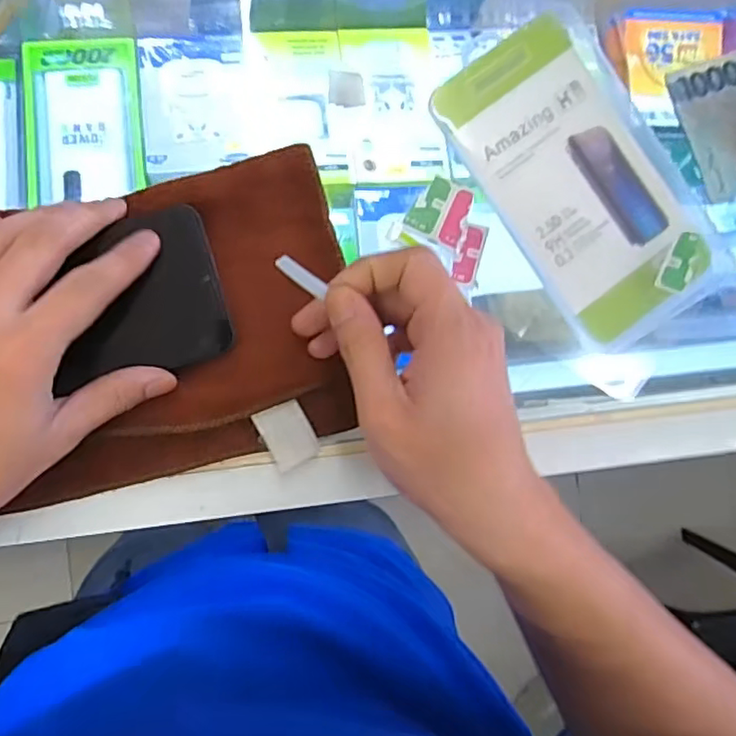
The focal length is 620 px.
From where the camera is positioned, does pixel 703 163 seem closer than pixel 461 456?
No

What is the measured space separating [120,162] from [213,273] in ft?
1.024

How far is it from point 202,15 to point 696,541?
155.7 centimetres

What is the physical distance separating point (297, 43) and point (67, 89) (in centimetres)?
22.0

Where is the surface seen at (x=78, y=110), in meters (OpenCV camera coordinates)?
(-0.263, -0.234, 0.539)

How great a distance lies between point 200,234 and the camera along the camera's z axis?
0.982 feet

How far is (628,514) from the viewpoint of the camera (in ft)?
6.232

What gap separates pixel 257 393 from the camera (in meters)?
0.317

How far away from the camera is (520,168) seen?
0.351 meters

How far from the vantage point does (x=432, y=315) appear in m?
0.260

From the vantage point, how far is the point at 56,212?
269mm

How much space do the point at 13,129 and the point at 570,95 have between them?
1.568 feet

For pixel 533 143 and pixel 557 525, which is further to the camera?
pixel 533 143

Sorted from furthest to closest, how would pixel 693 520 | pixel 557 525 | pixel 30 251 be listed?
pixel 693 520, pixel 557 525, pixel 30 251

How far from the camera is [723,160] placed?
1.223ft

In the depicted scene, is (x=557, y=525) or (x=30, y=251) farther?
(x=557, y=525)

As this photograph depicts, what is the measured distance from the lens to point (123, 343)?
29.2cm

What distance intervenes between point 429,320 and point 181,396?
0.431 feet

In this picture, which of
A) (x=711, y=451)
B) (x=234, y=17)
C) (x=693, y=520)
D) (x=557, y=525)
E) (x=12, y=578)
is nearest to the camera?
(x=557, y=525)

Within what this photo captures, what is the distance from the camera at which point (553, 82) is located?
35.1cm

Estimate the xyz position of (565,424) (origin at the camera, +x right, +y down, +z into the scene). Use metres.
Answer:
(0.113, 0.032, 0.365)

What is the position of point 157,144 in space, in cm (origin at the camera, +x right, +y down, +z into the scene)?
(-19.1, -20.3, 54.5)

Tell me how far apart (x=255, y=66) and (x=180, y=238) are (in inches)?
14.21
